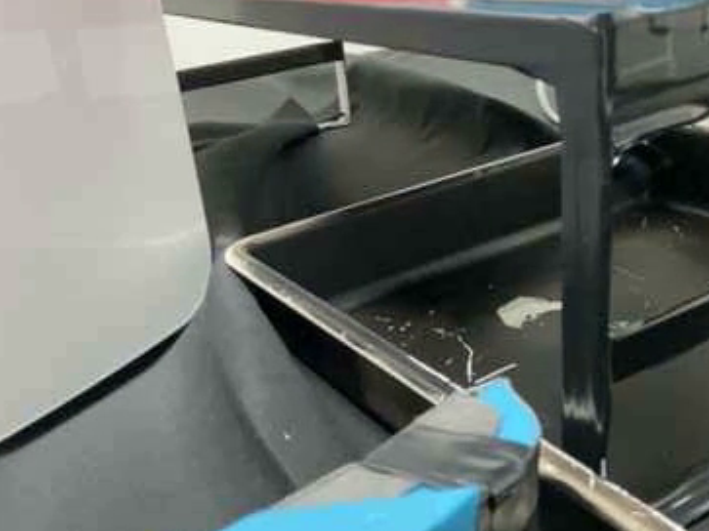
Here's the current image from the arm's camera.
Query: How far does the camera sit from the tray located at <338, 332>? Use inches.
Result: 12.4 in
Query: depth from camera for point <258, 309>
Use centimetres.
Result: 35.6 cm
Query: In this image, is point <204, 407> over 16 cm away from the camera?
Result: Yes
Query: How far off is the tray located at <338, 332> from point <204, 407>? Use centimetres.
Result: 6.1 cm
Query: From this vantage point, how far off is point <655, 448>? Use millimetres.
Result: 288 mm
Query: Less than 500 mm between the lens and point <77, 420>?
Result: Yes
